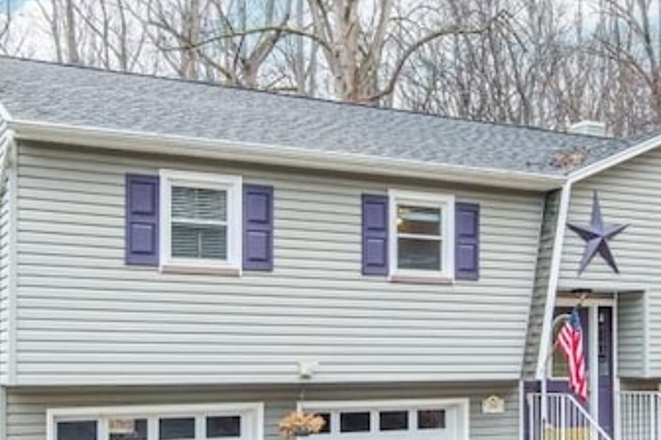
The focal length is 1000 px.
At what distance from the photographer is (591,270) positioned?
42.2 ft

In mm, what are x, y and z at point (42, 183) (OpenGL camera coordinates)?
(-2900, 361, -10207)

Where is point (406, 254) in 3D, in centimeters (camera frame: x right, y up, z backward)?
(93, -42, -1220)

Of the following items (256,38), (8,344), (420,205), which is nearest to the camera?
(8,344)

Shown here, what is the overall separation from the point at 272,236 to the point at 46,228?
2483 millimetres

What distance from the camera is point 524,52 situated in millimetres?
28119

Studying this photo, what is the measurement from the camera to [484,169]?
12185 millimetres

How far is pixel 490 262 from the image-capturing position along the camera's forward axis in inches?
495

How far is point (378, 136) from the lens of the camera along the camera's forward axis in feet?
42.4

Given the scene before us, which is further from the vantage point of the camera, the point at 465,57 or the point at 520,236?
the point at 465,57

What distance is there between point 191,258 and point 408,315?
9.15 feet

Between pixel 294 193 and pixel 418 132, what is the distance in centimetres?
294

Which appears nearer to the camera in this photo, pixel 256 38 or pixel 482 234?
pixel 482 234

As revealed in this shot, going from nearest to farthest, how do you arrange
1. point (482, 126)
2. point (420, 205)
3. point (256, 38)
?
point (420, 205) < point (482, 126) < point (256, 38)

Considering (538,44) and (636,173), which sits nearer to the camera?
(636,173)

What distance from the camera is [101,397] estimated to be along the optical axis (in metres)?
10.7

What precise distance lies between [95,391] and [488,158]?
18.7 ft

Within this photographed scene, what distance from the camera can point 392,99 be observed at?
2872 cm

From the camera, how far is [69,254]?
10260 millimetres

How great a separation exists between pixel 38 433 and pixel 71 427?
40 cm

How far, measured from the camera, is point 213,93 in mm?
13820

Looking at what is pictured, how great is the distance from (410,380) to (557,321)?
2554 millimetres

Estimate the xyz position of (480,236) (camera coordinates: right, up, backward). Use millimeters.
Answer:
(1902, -212, -12531)
